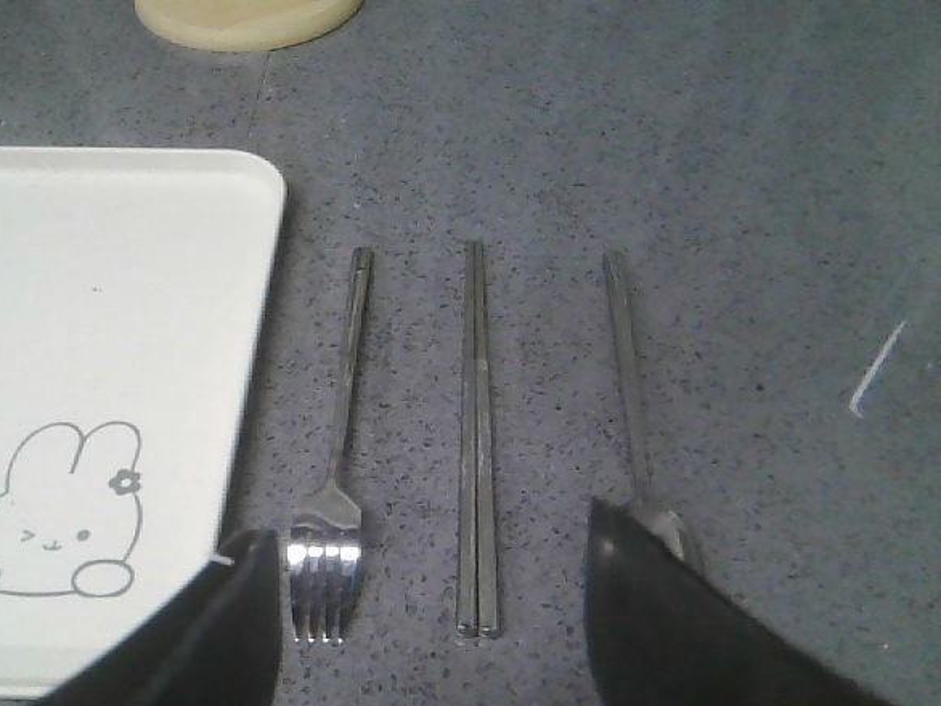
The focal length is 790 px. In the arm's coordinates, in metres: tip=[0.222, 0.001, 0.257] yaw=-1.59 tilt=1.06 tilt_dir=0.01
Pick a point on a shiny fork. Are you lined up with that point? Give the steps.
Shiny fork: pixel (325, 546)
Where the gripper would land if lowered vertically: below the image
Offset right in the image: about -0.047 m
Offset up in the image: about 0.080 m
Image right, in the arm's axes = (cos(yaw), sin(yaw)) = (cos(-1.59), sin(-1.59)) = (-0.019, -1.000)
Image up, in the arm's axes = (-sin(yaw), cos(yaw)) = (1.000, -0.019)
Move = offset right * image right + offset up * image up = -0.047 * (-0.019, -1.000) + 0.080 * (1.000, -0.019) = (0.081, 0.045) m
New position = tip + move = (0.222, 0.001) + (0.081, 0.045) = (0.303, 0.046) m
Distance to move = sqrt(0.081^2 + 0.045^2) = 0.093 m
Lined up (within 0.02 m)? 0.093 >= 0.02, so no
